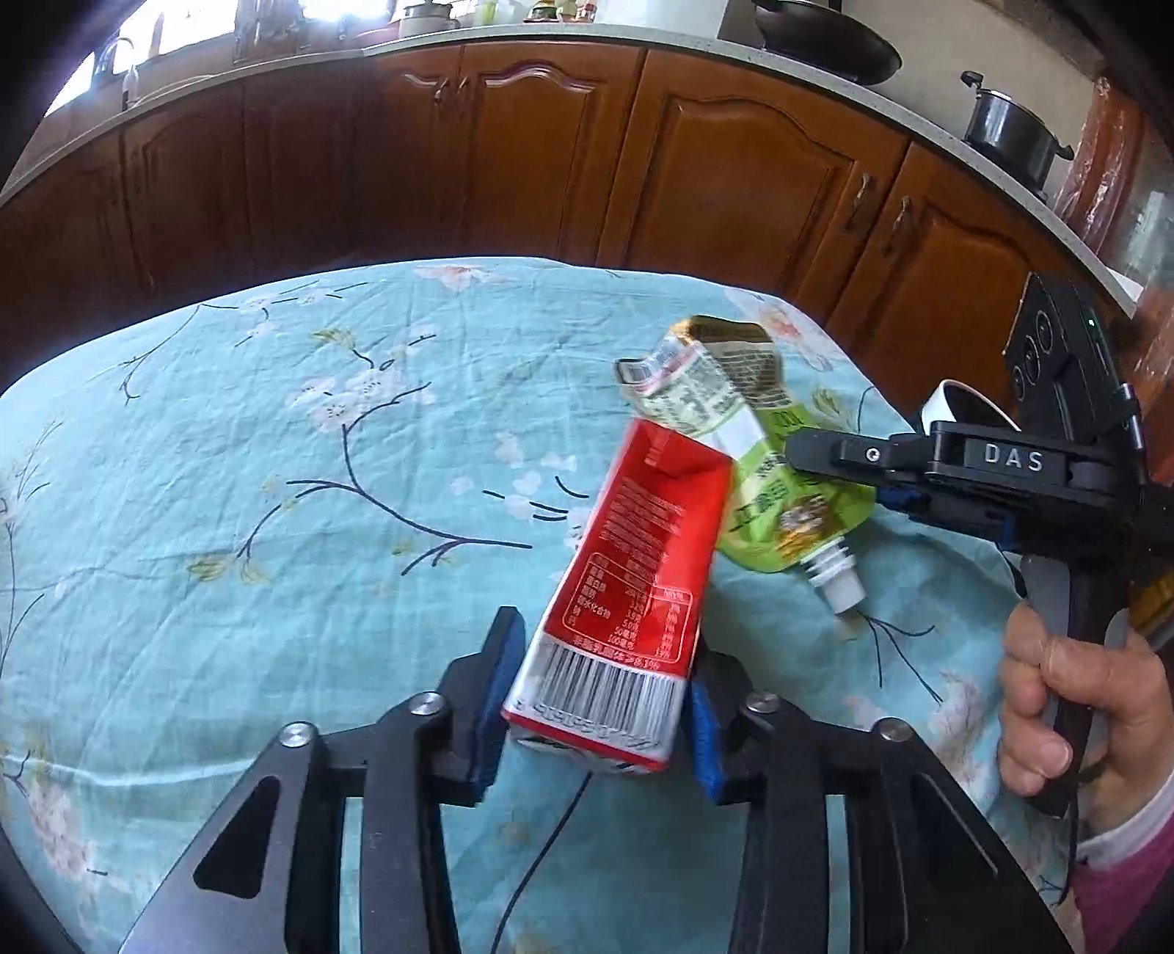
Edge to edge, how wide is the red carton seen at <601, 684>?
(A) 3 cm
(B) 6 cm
A
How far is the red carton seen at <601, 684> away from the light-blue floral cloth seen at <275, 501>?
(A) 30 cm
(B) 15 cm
B
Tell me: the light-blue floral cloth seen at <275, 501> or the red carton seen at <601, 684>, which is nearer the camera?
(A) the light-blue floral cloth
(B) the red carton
B
